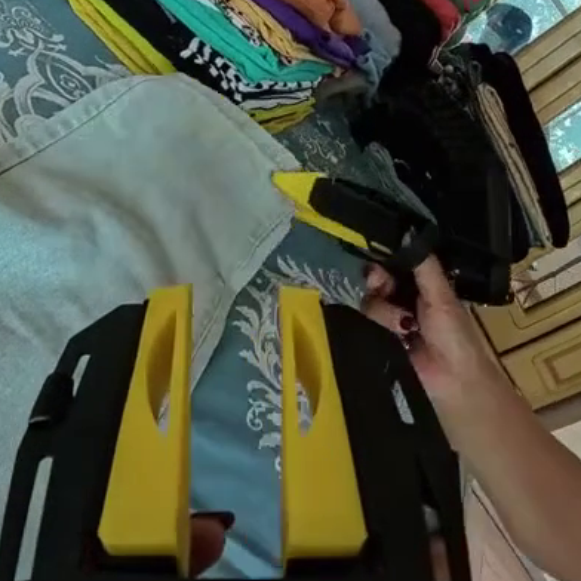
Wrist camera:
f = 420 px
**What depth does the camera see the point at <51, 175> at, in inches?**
12.7 in

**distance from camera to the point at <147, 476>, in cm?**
6.8 cm

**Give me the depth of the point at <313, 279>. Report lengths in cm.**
54.2 cm

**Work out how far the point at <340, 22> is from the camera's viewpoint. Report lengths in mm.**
531 mm

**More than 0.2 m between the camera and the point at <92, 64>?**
yes

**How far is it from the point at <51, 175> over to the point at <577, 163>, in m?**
1.561 m

